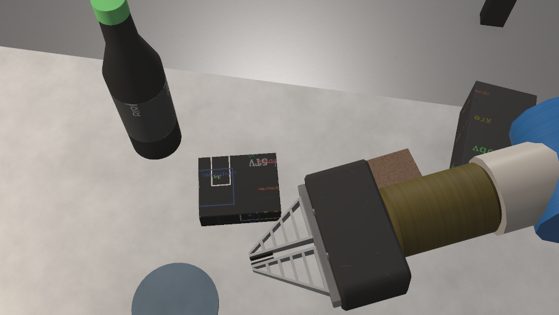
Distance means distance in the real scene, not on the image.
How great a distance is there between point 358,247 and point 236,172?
0.281 m

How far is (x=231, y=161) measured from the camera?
0.636 meters

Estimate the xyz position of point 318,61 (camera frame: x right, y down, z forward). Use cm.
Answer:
(13.2, -32.4, 187.7)

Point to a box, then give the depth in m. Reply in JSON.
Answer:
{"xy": [238, 189], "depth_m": 0.618}

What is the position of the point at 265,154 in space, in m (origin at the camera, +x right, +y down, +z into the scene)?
(-0.016, -0.004, 0.641)

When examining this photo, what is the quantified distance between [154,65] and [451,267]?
0.379 metres

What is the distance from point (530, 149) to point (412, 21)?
1.680m

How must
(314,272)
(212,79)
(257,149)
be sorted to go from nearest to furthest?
1. (314,272)
2. (257,149)
3. (212,79)

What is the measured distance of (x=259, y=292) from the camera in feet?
1.926

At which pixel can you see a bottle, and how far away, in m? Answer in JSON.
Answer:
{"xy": [136, 82], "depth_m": 0.542}

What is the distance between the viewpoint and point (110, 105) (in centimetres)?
70.4

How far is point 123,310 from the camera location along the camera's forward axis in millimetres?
576

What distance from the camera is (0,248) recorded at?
60.9 centimetres

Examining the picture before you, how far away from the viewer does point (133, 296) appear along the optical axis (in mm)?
580

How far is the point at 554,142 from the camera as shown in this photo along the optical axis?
0.382m

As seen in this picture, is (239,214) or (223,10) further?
(223,10)

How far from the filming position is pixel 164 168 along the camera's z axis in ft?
2.166

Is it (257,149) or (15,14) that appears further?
(15,14)

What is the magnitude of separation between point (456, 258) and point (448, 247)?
14 millimetres
